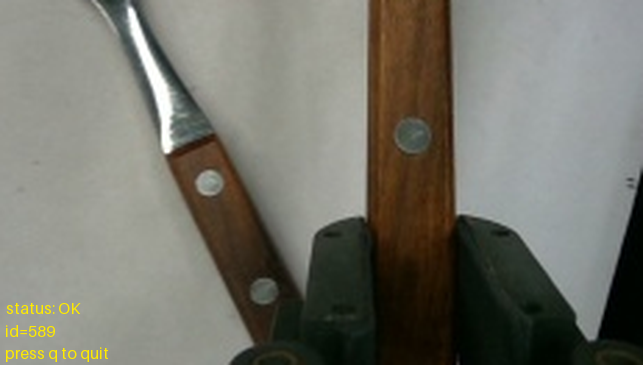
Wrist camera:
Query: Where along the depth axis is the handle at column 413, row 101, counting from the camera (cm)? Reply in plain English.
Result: The photo places the handle at column 413, row 101 at a depth of 8.8 centimetres.
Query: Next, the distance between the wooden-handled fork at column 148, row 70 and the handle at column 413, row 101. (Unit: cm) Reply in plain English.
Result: As the crow flies, the wooden-handled fork at column 148, row 70 to the handle at column 413, row 101 is 8.1 centimetres.
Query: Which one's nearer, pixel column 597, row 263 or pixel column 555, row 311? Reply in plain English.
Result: In this photo, of pixel column 597, row 263 and pixel column 555, row 311, the one closer to the camera is pixel column 555, row 311.
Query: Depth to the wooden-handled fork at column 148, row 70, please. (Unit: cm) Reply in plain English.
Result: Relative to the camera, the wooden-handled fork at column 148, row 70 sits at a depth of 14.7 centimetres.
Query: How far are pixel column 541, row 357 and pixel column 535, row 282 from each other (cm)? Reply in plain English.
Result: The segment joining pixel column 541, row 357 and pixel column 535, row 282 has a length of 1.1 centimetres.
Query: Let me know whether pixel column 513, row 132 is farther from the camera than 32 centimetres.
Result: nope
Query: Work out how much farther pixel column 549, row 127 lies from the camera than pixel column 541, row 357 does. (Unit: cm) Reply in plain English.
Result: The additional distance from the camera to pixel column 549, row 127, beyond pixel column 541, row 357, is 8.8 centimetres.
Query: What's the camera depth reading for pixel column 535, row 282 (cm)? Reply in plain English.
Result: Pixel column 535, row 282 has a depth from the camera of 7.4 centimetres.
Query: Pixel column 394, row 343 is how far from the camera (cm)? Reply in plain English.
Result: From the lens, pixel column 394, row 343 is about 8.6 centimetres away.
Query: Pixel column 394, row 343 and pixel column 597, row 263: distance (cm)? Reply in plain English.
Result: Pixel column 597, row 263 lies at a distance from pixel column 394, row 343 of about 8.6 centimetres.
